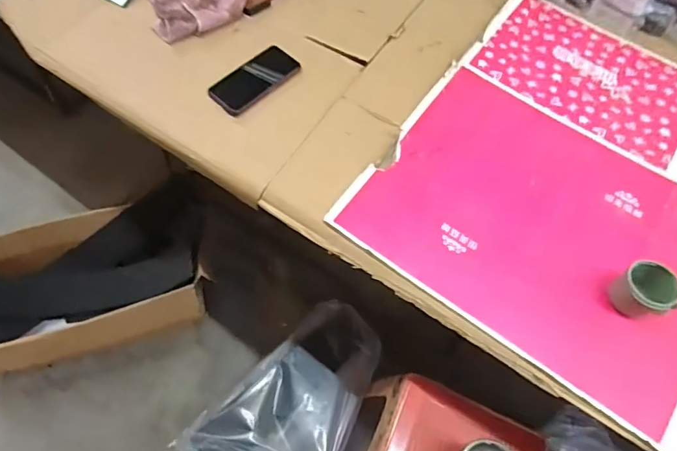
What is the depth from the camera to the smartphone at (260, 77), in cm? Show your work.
Opposite edges: (219, 105), (289, 55)
True size across the view ≈ 15.4 cm
Apparent size = √((289 - 219)² + (105 - 55)²) = 86 px
Focal length ≈ 490 px
Distance = focal length × true size / apparent size = 490 × 15.4 / 86 = 87.7 cm
